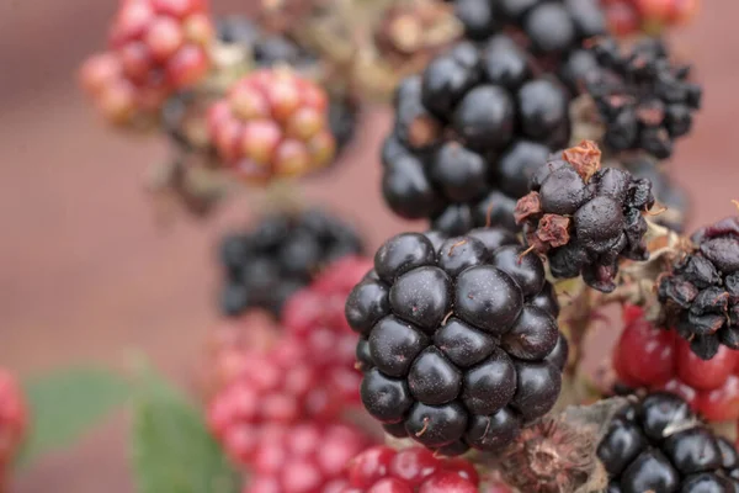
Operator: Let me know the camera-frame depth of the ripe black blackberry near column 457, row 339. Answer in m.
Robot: It's roughly 0.109 m from the lens.
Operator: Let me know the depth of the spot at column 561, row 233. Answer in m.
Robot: It's roughly 0.109 m from the lens.
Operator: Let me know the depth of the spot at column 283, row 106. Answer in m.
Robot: It's roughly 0.147 m from the lens.
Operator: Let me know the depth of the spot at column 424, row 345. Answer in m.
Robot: It's roughly 0.111 m from the lens.
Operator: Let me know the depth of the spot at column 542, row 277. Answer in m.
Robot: It's roughly 0.112 m from the lens.
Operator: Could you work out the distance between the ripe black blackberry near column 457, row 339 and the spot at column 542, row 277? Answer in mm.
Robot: About 10 mm.
